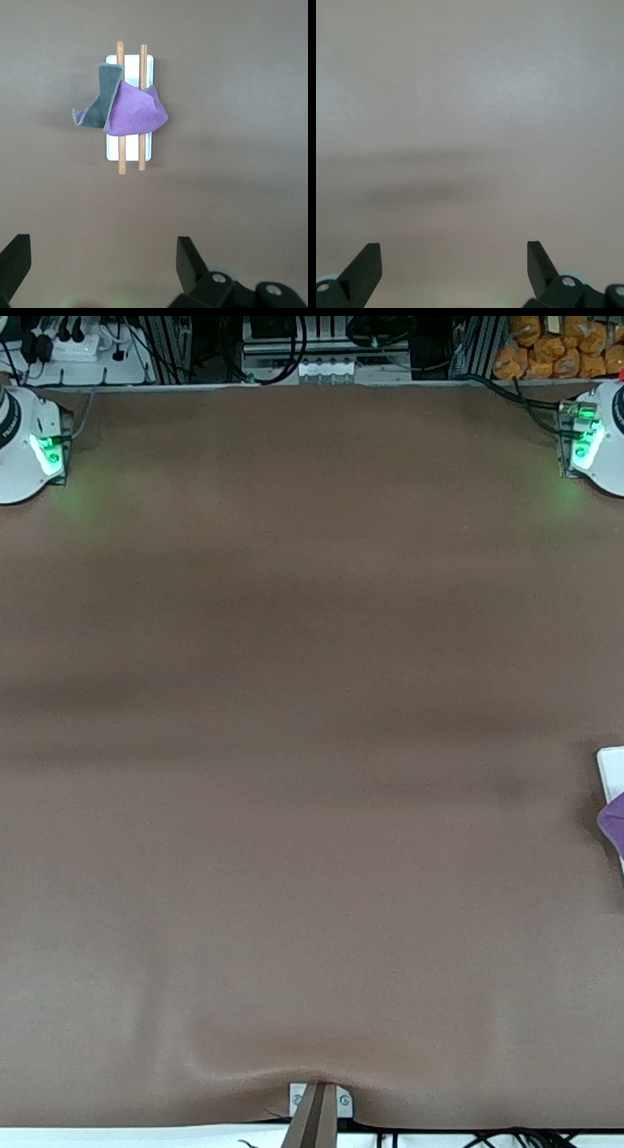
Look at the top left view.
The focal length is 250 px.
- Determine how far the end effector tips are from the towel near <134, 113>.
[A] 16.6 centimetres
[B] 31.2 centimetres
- B
